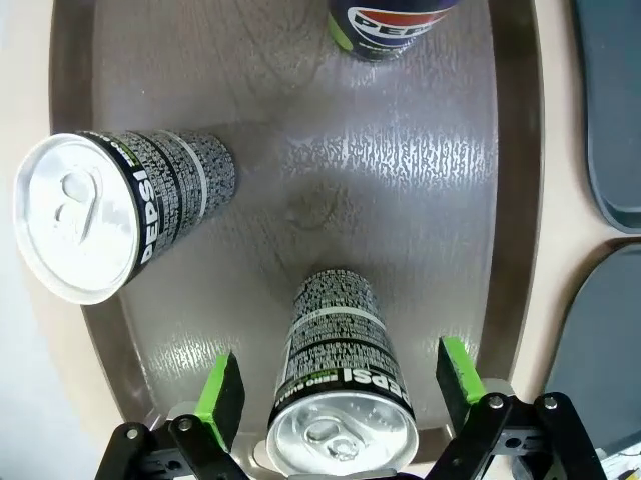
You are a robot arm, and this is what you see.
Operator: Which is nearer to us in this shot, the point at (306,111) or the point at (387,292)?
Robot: the point at (306,111)
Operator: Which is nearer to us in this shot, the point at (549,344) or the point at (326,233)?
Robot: the point at (326,233)
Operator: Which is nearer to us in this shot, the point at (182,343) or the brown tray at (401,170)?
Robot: the brown tray at (401,170)
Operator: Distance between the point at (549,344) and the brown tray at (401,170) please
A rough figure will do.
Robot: roughly 183 millimetres
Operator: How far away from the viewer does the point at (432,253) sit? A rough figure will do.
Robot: roughly 214 millimetres
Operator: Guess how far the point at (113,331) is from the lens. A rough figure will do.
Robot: roughly 223 millimetres
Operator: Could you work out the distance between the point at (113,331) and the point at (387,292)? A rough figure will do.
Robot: roughly 192 millimetres
